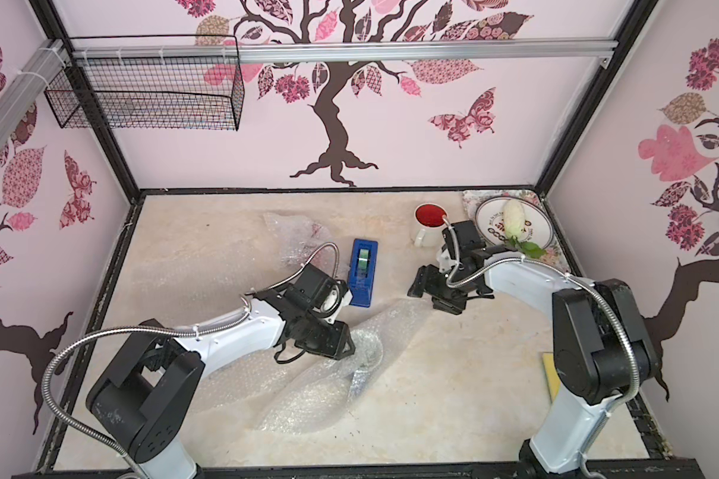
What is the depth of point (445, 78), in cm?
103.5
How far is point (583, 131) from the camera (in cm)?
108.7
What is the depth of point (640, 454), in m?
0.802
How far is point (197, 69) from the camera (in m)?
0.941
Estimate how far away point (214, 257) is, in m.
1.079
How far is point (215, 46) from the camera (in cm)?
94.1
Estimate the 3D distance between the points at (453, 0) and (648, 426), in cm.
94.7
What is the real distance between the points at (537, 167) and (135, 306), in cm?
115.2
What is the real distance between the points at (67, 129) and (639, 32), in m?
1.197
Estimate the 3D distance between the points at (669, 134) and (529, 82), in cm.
32.4
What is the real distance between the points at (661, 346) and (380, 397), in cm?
56.9
